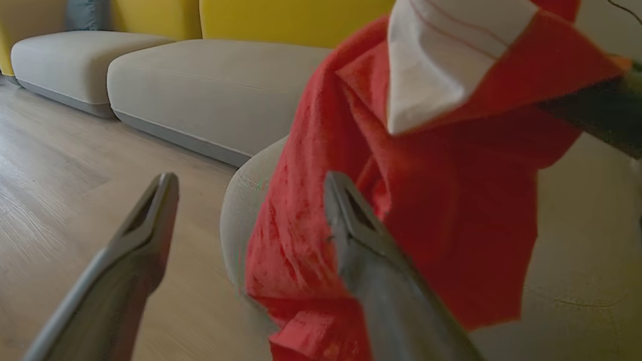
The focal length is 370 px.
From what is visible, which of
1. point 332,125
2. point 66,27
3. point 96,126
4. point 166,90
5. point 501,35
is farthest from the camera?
point 66,27

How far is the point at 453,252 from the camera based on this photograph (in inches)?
5.67

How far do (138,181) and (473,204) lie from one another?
4.132 feet

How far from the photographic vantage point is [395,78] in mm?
107

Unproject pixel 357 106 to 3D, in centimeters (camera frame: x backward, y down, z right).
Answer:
(-12.8, -2.6, 1.2)

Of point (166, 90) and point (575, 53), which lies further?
point (166, 90)

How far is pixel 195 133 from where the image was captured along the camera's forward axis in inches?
49.47

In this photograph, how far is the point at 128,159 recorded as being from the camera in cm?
132.6

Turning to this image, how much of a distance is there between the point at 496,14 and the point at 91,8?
2.60 meters

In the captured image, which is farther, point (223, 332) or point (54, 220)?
point (54, 220)

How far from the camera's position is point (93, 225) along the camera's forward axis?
992 millimetres

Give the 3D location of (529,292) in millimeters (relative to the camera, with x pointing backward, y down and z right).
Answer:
(-414, 110, 205)

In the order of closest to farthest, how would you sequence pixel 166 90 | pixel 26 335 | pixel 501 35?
pixel 501 35, pixel 26 335, pixel 166 90

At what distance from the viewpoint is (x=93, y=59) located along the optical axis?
4.863ft

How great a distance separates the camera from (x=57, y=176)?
3.976 feet

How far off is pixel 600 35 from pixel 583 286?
147.0 cm

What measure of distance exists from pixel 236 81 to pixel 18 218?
2.587ft

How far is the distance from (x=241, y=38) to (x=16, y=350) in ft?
4.61

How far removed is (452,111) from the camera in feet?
0.32

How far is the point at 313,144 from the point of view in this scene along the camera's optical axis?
0.15 m

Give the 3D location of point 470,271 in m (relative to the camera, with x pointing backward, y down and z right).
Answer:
(-0.151, 0.033, 0.054)

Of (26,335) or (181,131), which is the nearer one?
(26,335)

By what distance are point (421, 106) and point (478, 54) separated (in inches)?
0.72
